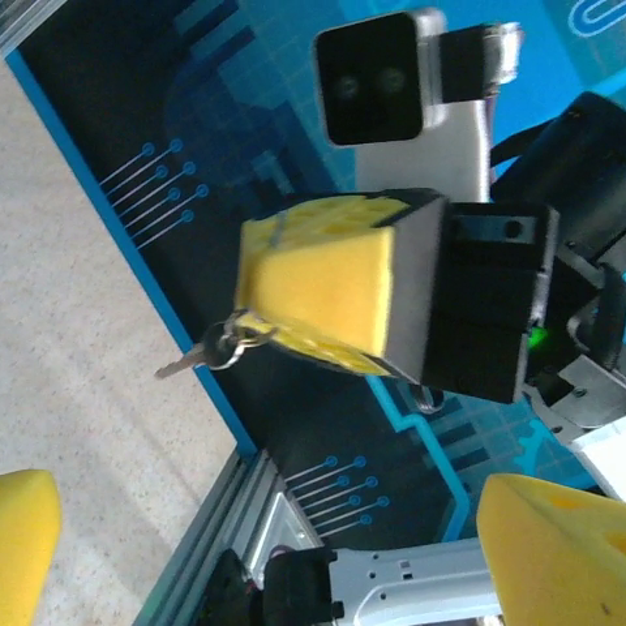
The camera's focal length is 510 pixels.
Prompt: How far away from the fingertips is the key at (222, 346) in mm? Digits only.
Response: 55

